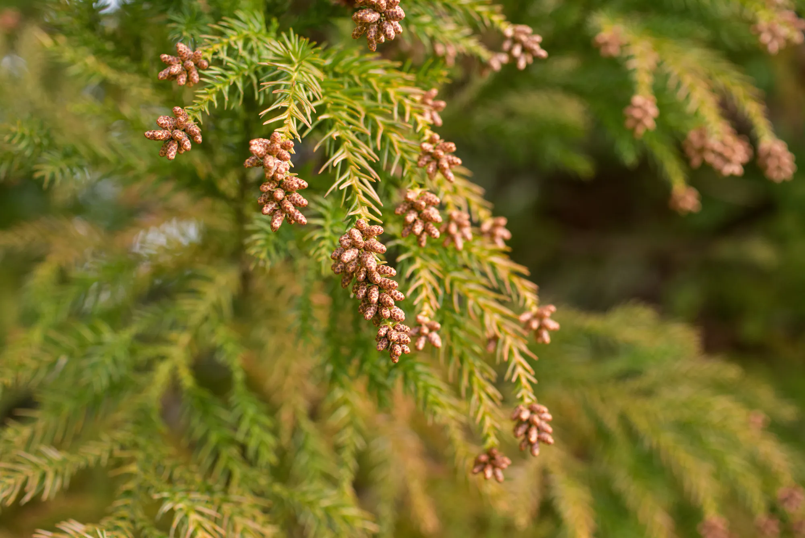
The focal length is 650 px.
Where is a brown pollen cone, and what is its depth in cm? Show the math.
Position in the image: (373, 286)
Edges: (351, 228), (399, 356)
Apparent size = √((399 - 351)² + (356 - 228)²) = 137 px
True size ≈ 4.7 cm
Depth = focal length × true size / apparent size = 650 × 4.7 / 137 = 22.3 cm
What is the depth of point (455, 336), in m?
0.28
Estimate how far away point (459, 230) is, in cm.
27.8
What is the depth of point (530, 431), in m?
0.26
